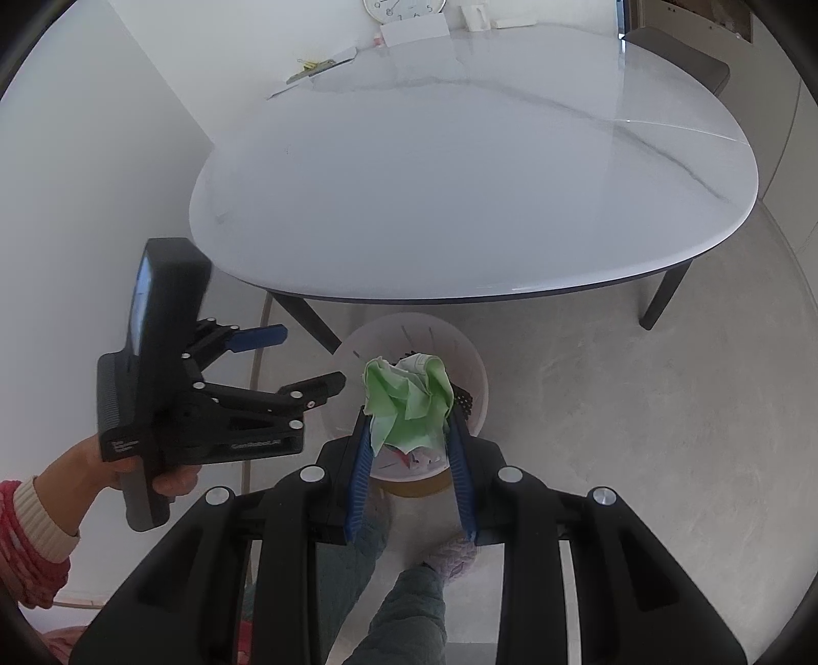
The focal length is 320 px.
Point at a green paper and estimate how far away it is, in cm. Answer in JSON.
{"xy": [410, 396], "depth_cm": 11.6}
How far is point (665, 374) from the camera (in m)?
0.78
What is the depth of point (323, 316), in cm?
115.9
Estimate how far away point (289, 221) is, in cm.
34.7
